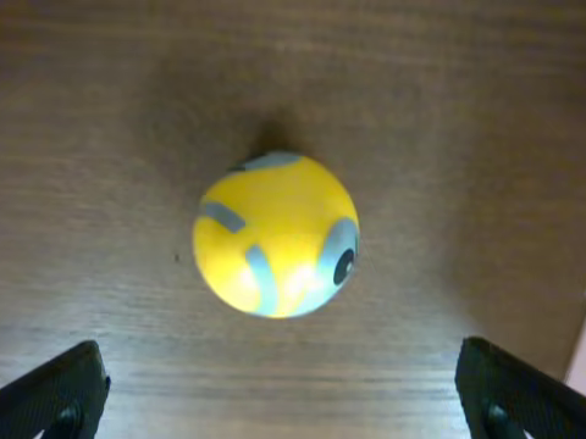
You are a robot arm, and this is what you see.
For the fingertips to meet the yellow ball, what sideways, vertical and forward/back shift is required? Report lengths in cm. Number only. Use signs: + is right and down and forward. [0, -2, 3]
